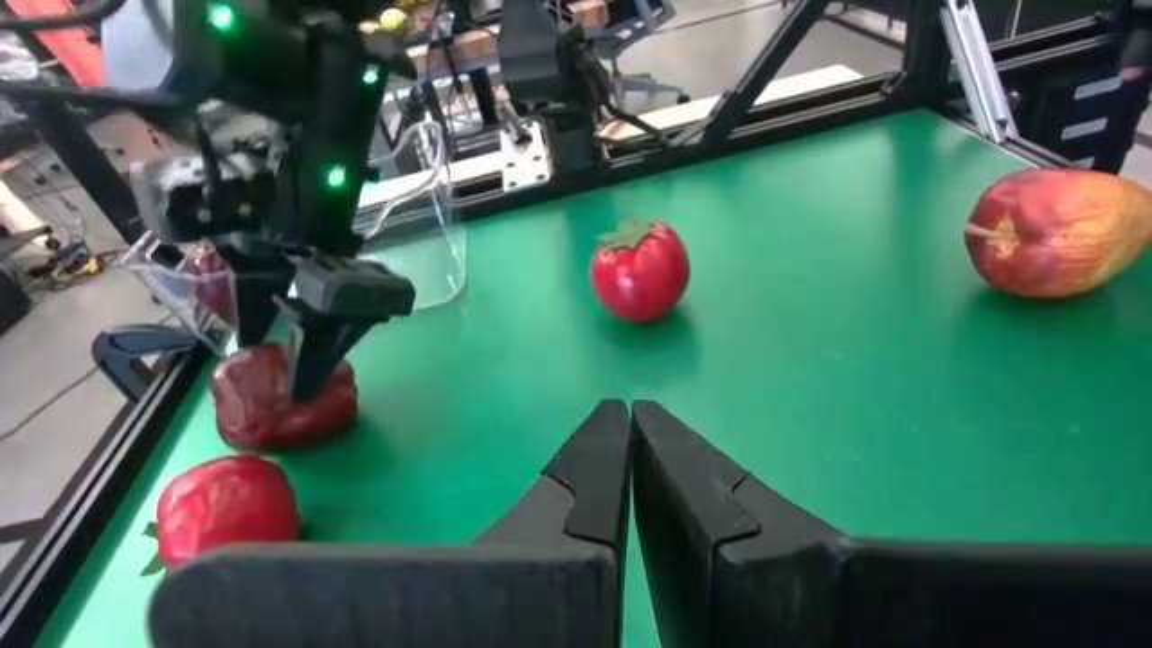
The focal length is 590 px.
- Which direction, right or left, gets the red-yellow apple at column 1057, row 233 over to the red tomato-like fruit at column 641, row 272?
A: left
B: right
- A
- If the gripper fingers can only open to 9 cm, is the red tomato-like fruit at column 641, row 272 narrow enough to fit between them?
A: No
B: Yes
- B
